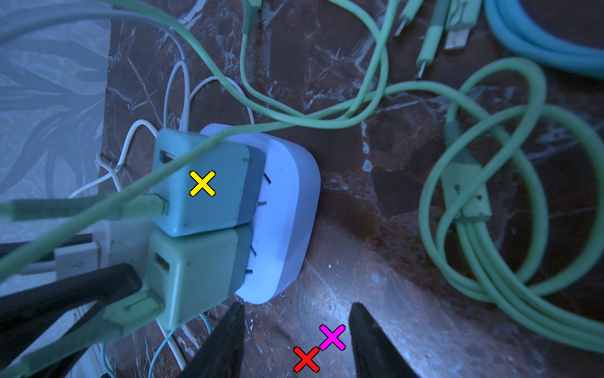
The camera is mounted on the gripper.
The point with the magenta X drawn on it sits 13.5 centimetres from the camera.
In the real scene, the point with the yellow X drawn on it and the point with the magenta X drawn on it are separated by 11.8 centimetres, point to point.
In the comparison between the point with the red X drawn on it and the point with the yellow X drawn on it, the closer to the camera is the point with the yellow X drawn on it.
